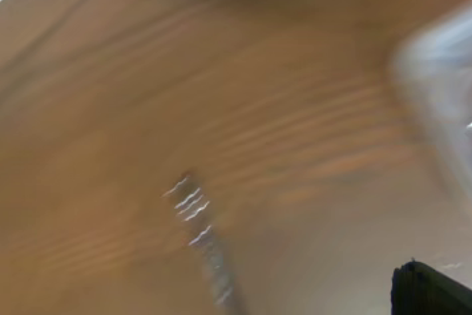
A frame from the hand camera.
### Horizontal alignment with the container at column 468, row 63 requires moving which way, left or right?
right

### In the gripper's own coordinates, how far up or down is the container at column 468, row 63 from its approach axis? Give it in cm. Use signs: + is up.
-2.6

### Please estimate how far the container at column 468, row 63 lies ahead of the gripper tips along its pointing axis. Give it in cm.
24.6

